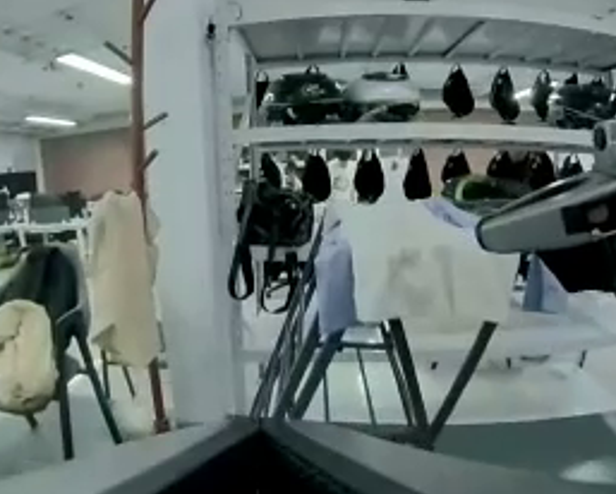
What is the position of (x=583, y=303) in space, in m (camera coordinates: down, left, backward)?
(0.293, -1.438, -1.701)

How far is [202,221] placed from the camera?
1193 mm

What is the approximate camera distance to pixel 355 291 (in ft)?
1.568

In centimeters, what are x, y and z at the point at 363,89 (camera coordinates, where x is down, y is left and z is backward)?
(-59.3, -22.0, -132.1)

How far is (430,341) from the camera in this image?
146.9 cm

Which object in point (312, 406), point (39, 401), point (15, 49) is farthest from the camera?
point (15, 49)

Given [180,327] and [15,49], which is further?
[15,49]

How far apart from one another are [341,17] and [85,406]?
1.955m

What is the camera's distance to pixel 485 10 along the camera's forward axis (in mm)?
1110

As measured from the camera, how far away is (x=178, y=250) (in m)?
1.218

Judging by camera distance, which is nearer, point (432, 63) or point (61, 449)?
point (61, 449)

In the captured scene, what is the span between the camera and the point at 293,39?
4.613 ft

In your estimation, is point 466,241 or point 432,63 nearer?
point 466,241

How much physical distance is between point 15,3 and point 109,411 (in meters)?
3.302

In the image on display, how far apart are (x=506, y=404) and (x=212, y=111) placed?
1.911 metres

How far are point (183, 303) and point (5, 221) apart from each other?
196.19 inches

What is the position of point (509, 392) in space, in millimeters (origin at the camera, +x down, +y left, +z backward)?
(765, -1086, -1794)

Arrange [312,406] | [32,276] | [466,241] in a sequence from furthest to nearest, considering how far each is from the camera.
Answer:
1. [312,406]
2. [32,276]
3. [466,241]

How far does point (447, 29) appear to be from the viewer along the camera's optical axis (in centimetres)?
133.4

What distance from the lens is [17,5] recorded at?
2.129 metres

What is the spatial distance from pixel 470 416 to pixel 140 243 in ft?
5.406

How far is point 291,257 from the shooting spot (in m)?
1.318

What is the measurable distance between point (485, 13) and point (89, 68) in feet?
11.464
